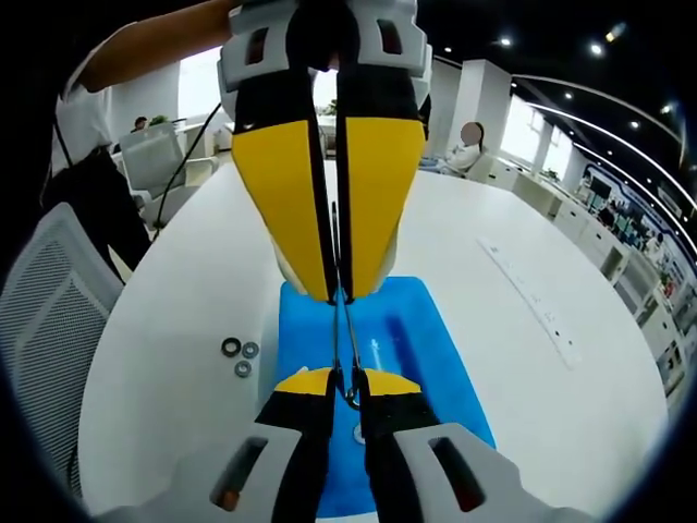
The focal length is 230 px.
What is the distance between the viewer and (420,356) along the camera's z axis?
178mm

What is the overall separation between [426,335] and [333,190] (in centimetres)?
38.8

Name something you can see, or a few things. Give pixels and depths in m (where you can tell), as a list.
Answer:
- tweezers [341,332]
- container [431,337]: 0.169 m

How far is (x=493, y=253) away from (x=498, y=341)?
0.683 ft

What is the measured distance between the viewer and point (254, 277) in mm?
250

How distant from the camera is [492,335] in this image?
0.22 meters

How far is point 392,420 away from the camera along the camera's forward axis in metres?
0.06

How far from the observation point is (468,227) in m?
0.43

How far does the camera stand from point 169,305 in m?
0.19

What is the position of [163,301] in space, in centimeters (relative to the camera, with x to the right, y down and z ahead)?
(-21.3, 4.0, 19.7)

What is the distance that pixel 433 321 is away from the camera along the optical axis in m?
0.17

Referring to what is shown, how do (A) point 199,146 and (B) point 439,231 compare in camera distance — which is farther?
(A) point 199,146

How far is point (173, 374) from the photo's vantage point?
0.14m

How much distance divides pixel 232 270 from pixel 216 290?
0.117ft

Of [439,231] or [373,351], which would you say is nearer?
[373,351]

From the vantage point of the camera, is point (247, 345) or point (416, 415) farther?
point (247, 345)

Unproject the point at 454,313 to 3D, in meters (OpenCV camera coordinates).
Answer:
(0.120, 0.055, 0.245)

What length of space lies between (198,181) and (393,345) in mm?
2974
